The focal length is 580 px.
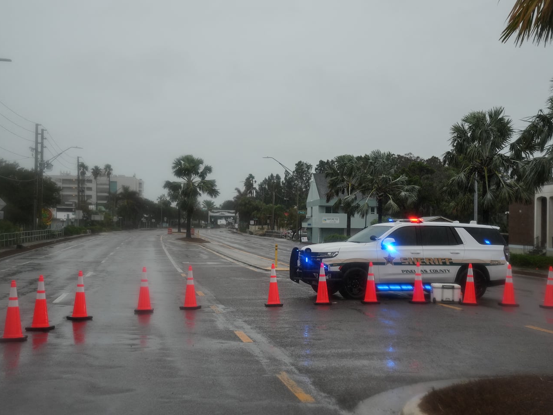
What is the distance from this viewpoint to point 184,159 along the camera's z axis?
66524 millimetres

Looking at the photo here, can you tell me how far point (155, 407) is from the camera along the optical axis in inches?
224

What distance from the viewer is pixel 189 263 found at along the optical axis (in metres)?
27.5

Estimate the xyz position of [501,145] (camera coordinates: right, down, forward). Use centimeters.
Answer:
(1241, -340, 3171)

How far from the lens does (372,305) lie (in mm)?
13104

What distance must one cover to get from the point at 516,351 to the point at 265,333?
154 inches

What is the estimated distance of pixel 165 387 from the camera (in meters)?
6.39

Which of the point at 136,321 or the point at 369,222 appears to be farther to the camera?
the point at 369,222

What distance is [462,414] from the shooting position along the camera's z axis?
5.25m

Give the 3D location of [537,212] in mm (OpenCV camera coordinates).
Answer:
(18108, 375, 39834)

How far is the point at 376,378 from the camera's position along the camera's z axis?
22.5ft

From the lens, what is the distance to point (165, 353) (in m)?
8.16

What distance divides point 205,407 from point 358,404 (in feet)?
5.06

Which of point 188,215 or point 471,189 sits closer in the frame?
point 471,189

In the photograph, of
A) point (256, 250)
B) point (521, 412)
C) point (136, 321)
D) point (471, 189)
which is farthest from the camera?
point (256, 250)

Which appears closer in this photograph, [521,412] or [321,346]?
[521,412]

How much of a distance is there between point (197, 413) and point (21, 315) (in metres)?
7.49

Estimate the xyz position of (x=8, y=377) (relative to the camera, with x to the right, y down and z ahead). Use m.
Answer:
(-3.19, 2.02, 6.84)

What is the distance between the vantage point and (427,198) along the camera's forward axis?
64899 millimetres

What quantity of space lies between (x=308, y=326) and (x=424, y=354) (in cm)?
273

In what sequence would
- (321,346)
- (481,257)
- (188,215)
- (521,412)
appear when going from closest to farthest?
(521,412), (321,346), (481,257), (188,215)

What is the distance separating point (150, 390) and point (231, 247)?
39793mm

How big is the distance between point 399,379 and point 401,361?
3.14 feet
